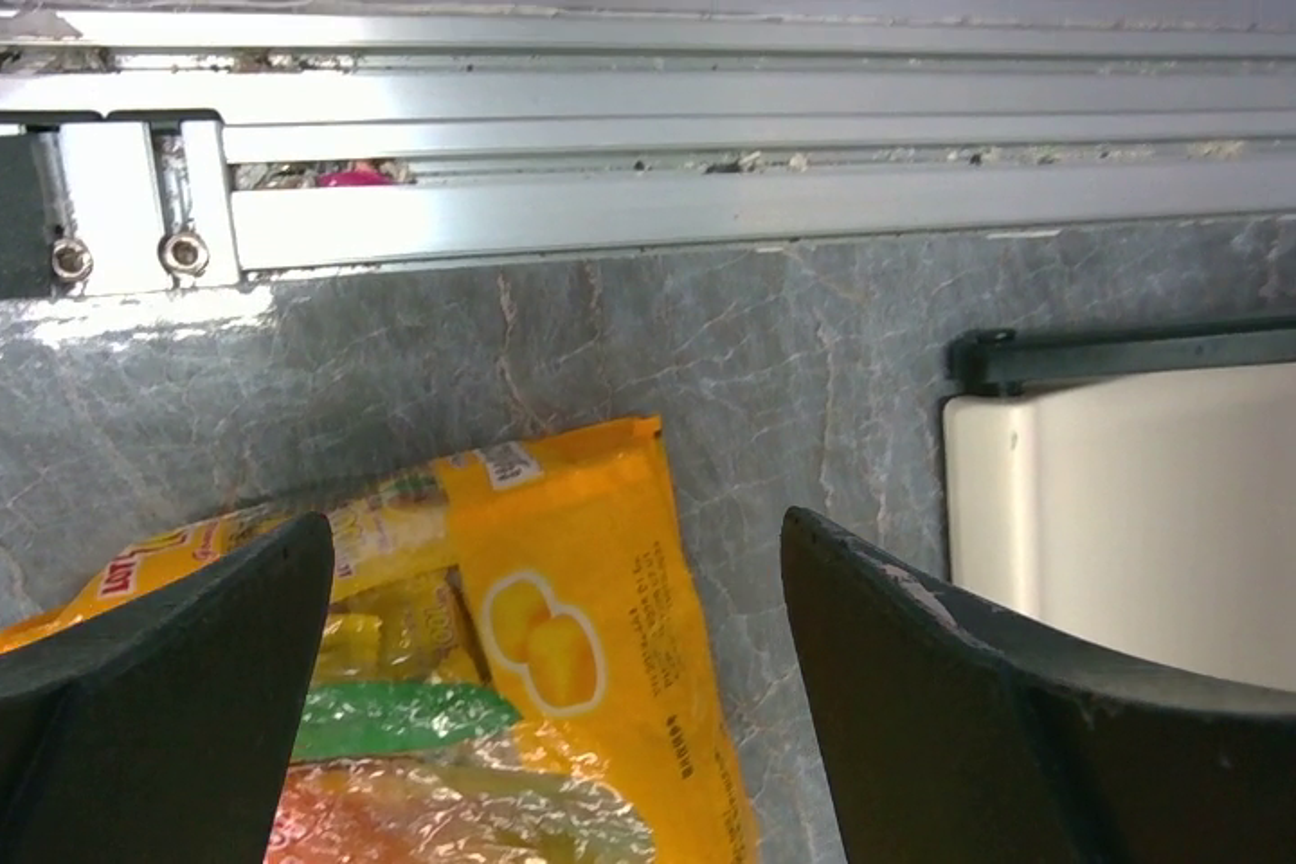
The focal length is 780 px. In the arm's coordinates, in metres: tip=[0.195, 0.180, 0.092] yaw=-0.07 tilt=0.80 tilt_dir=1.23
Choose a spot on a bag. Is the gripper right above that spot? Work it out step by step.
Bag: pixel (580, 630)
Spot straight below the gripper: (524, 506)
Error right in the image ≈ 0.011 m
Error up in the image ≈ -0.027 m
Image right, in the arm's axes = (cos(yaw), sin(yaw)) = (cos(-0.07), sin(-0.07)) = (0.998, -0.070)
Image up, in the arm's axes = (-sin(yaw), cos(yaw)) = (0.070, 0.998)
Move = error right × image right + error up × image up = 0.011 × (0.998, -0.070) + (-0.027) × (0.070, 0.998) = (0.009, -0.028) m
Target = tip + move = (0.195, 0.180) + (0.009, -0.028) = (0.204, 0.152) m
Length of the move = √(0.009² + (-0.028)²) = 0.029 m
Lined up (within 0.02 m)? 0.029 ≥ 0.02, so no
